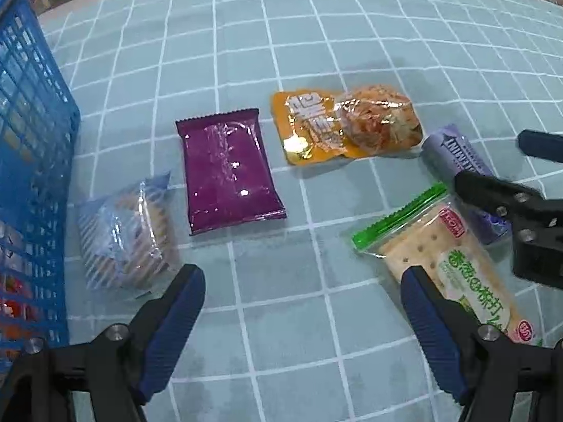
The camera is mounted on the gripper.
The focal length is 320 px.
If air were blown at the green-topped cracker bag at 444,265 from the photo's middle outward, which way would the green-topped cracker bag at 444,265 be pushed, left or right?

right

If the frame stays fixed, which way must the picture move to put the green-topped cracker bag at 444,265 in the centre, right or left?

left

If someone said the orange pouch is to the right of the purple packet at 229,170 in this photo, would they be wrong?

no

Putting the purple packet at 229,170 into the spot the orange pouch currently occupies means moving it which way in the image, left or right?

right

